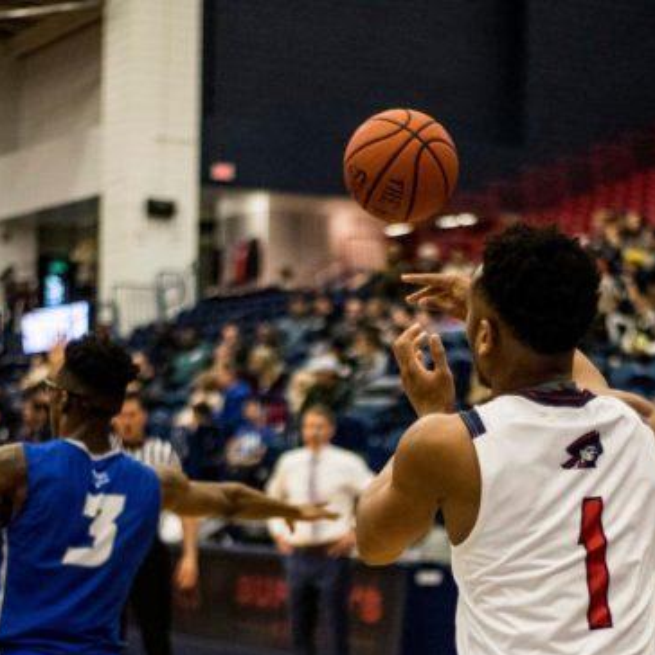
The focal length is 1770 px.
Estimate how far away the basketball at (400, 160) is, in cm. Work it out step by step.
Opposite edges: (400, 108), (400, 225)
True size ≈ 30.4 cm
Size in pixels = 225 − 108 = 117 px
Depth = focal length × true size / size in pixels = 1770 × 30.4 / 117 = 459.9 cm
